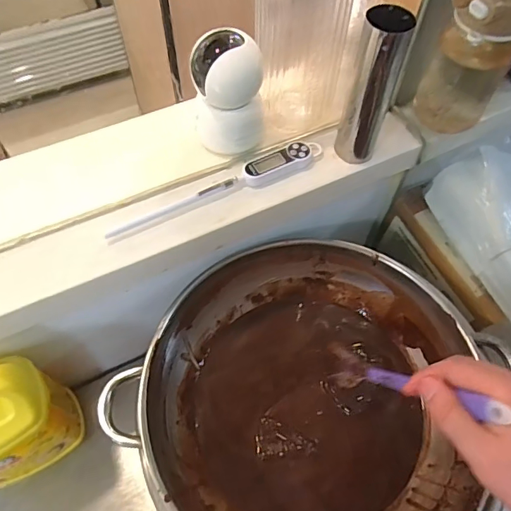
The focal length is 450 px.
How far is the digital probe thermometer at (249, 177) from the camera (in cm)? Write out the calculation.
Edge pixels: (107, 241), (320, 146)
Real size ≈ 24.9 cm
Size in the image = √((320 - 107)² + (241 - 146)²) = 233 px
Depth = focal length · real size / size in the image = 450 · 24.9 / 233 = 48.1 cm
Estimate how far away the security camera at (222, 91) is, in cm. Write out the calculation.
Edge pixels: (221, 27), (235, 155)
Real size ≈ 13.7 cm
Size in the image = √((235 - 221)² + (155 - 27)²) = 129 px
Depth = focal length · real size / size in the image = 450 · 13.7 / 129 = 47.8 cm
